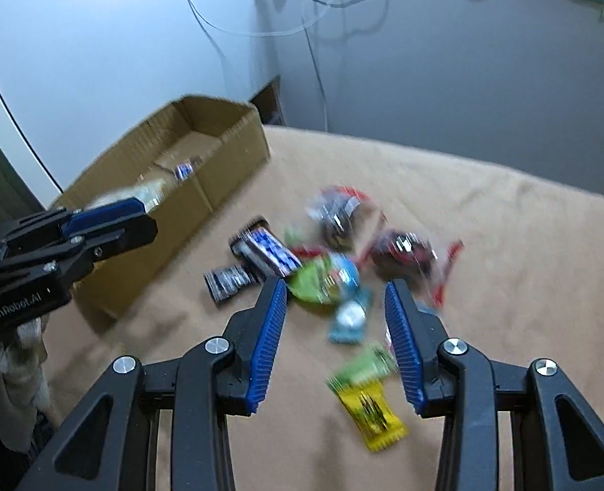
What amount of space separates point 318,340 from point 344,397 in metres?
0.05

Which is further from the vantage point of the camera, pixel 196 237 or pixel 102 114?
pixel 102 114

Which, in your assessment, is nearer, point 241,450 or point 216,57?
point 241,450

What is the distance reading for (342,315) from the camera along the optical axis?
0.754ft

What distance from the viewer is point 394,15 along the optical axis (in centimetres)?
50.0

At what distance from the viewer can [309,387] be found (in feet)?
0.68

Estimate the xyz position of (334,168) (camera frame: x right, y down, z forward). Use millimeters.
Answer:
(34, -82, 324)

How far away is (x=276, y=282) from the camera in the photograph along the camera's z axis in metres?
0.12

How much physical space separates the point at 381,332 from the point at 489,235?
130mm

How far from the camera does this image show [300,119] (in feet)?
2.85

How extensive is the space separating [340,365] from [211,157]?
20.9 centimetres

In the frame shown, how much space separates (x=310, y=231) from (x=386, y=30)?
21.32 inches

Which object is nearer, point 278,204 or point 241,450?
point 241,450

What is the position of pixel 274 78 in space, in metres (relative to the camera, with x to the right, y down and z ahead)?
(-0.082, -0.444, 0.760)

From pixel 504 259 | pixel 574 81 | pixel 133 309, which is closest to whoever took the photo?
pixel 504 259

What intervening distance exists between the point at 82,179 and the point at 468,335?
1.436ft

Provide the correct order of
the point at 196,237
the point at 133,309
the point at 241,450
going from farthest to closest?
the point at 196,237
the point at 133,309
the point at 241,450

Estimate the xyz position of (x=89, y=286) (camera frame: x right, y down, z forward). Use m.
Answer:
(-0.179, 0.040, 0.219)

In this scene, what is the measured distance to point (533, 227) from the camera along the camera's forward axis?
0.767 ft

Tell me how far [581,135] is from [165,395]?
2.670ft

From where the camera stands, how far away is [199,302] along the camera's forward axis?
26.3 cm

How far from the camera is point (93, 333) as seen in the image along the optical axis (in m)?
0.26

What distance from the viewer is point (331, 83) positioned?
0.72 meters
